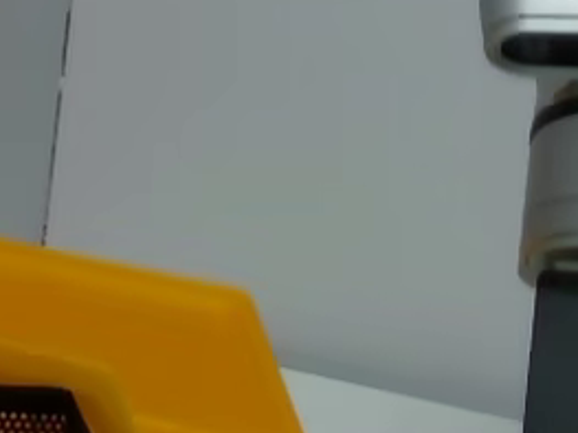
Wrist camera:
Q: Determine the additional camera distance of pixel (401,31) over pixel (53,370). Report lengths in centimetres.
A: 45.1
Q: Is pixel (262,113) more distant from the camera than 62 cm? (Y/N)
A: Y
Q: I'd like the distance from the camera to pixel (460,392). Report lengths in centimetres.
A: 88.5
